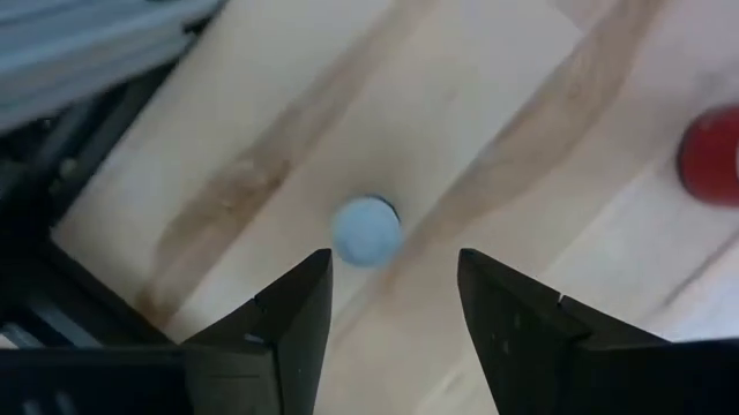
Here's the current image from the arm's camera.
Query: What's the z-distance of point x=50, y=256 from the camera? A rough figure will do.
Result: ~0.13 meters
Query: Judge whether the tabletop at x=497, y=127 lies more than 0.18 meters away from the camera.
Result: No
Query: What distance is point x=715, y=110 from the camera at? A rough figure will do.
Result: ~0.12 meters
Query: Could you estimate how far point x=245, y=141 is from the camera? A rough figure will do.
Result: ~0.13 meters
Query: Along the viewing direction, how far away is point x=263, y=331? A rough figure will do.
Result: ~0.06 meters
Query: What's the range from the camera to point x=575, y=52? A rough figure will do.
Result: ~0.12 meters
